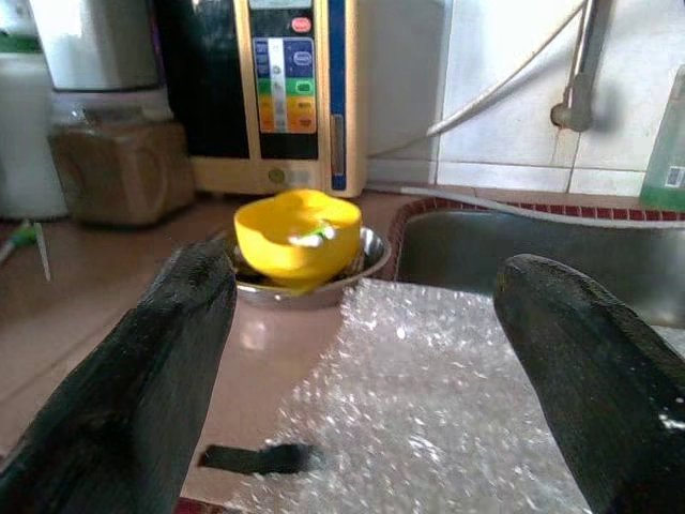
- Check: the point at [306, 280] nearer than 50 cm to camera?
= Yes
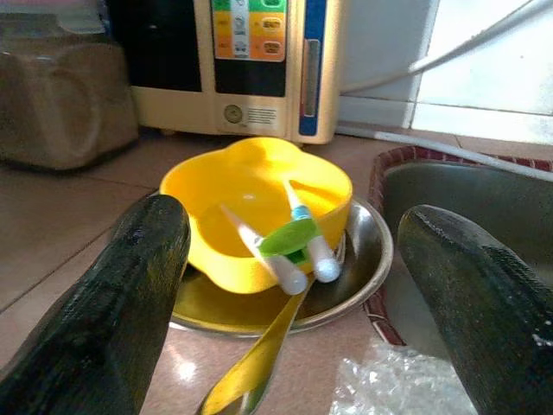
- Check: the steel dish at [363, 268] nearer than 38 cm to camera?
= Yes
